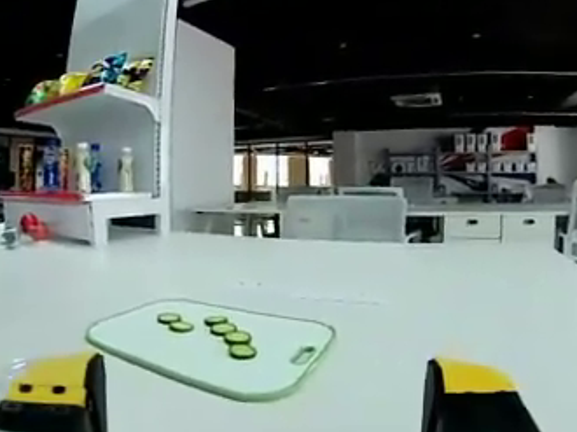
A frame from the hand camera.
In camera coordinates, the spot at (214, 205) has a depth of 3.46 m.
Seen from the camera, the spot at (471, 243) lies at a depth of 1.06 m.
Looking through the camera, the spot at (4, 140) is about 5.50 m away.
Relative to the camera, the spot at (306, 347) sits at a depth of 0.41 m.
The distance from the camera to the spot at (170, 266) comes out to 0.85 m.
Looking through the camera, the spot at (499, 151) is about 5.29 m away.
